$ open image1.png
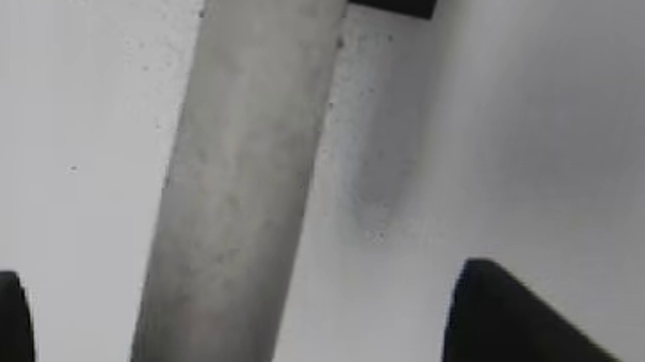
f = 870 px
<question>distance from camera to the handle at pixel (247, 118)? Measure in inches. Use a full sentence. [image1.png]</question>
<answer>Measured from the camera, the handle at pixel (247, 118) is 4.1 inches away.</answer>
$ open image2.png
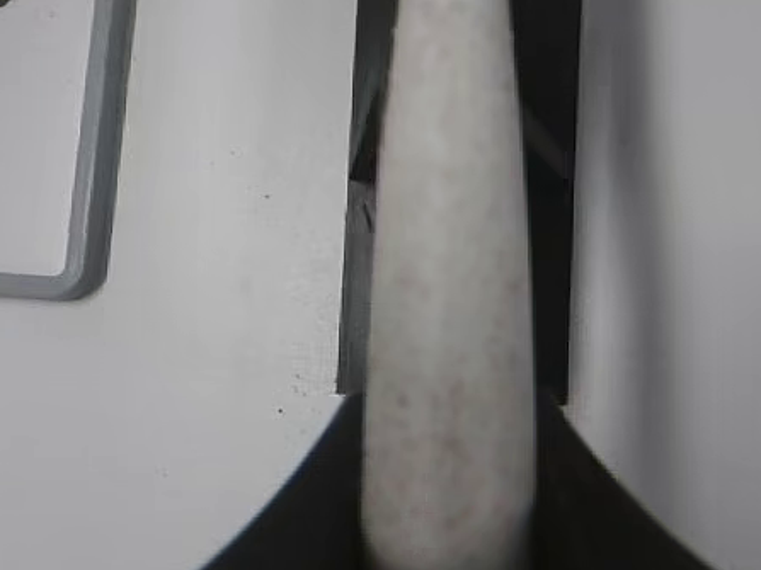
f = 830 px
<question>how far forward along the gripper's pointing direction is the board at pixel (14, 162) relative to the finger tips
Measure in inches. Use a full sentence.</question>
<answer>The axial distance from the jaws to the board at pixel (14, 162) is 7.6 inches.</answer>
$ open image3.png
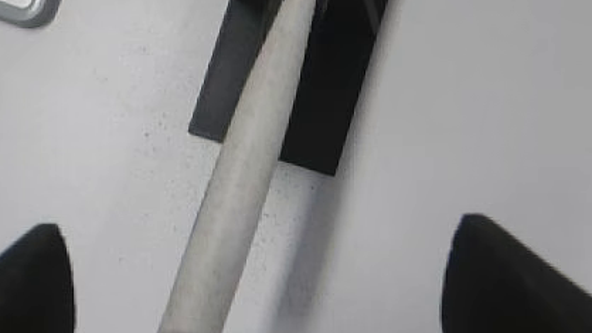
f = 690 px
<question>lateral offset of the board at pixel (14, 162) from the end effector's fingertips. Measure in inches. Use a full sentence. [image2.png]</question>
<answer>Taken left-right from the claw, the board at pixel (14, 162) is located 5.9 inches to the left.</answer>
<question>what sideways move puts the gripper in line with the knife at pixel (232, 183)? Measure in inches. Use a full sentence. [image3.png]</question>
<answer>Relative to the jaws, the side-to-side position of the knife at pixel (232, 183) is 0.3 inches to the left.</answer>
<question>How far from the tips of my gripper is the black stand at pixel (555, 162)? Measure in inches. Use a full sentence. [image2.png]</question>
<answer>The distance separating the black stand at pixel (555, 162) from the fingertips is 5.9 inches.</answer>
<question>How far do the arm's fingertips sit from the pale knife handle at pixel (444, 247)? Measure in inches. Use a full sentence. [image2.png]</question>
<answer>The distance separating the pale knife handle at pixel (444, 247) from the fingertips is 1.8 inches.</answer>
